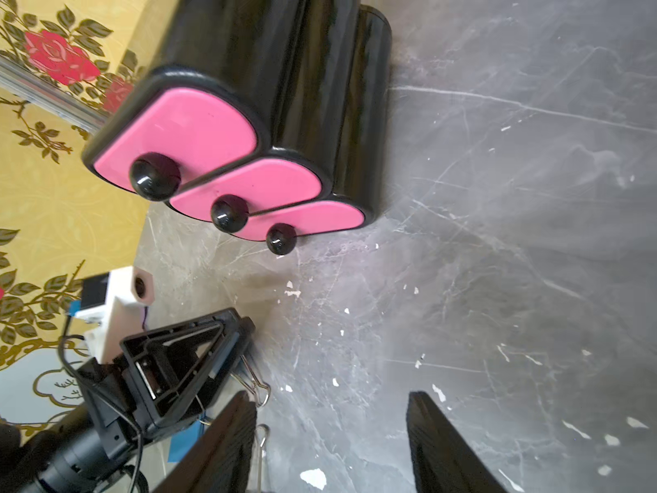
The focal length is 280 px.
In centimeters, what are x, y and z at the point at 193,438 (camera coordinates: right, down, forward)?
(-15.0, 19.9, 30.5)

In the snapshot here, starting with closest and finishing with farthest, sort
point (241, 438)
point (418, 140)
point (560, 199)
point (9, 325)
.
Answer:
point (241, 438) < point (560, 199) < point (418, 140) < point (9, 325)

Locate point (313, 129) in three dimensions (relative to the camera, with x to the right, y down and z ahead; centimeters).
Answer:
(-1.0, -7.3, 18.6)

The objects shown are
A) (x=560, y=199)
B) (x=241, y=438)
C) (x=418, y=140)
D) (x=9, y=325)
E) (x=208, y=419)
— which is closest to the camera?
(x=241, y=438)

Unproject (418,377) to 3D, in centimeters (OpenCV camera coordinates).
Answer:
(6.3, 8.5, 19.4)

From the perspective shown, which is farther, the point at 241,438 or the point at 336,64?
the point at 336,64

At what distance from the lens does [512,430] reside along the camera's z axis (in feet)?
0.518

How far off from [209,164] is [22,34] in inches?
25.46

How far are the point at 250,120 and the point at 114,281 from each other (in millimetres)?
198

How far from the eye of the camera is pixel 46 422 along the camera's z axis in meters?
0.518

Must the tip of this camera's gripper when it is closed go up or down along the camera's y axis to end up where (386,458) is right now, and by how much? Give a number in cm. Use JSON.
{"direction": "down", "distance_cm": 8.5}

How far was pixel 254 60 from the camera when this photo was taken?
15.0 cm

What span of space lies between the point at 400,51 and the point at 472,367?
0.298 metres

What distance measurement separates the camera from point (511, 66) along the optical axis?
0.224 metres

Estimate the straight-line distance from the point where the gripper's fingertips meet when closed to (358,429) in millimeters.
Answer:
138

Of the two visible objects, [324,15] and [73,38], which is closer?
[324,15]

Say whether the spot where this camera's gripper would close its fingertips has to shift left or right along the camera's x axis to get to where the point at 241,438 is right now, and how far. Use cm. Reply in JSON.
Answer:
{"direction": "left", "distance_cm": 2.5}

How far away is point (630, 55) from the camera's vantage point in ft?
0.588

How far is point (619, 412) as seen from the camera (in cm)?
13.7

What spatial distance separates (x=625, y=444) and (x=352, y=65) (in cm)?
28.2

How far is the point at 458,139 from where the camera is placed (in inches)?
9.13

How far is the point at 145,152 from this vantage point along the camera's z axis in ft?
0.605

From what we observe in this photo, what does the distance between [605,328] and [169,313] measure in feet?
1.625

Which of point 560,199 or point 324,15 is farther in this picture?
point 324,15

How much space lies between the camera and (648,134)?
0.533 feet

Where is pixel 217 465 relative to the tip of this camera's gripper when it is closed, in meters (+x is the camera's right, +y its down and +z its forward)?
(-0.026, -0.002, -0.029)

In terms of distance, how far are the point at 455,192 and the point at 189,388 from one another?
0.795 feet
